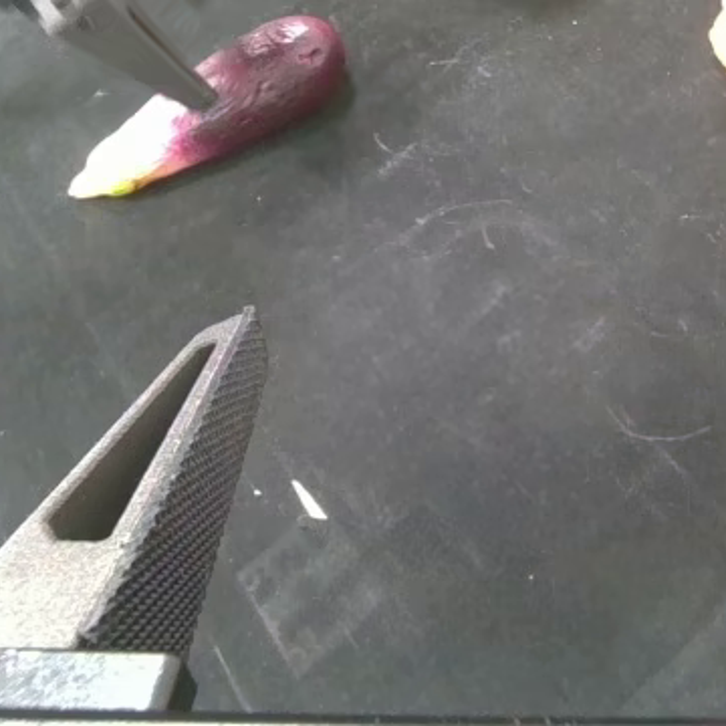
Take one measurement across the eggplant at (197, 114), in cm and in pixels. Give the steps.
Actual size ≈ 15.9 cm
Endpoints: (79, 174), (341, 43)
Size in pixels = sqrt((341 - 79)^2 + (174 - 43)^2) = 293 px
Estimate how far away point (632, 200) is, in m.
0.28
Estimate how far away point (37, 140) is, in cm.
40.1
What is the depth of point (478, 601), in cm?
23.6
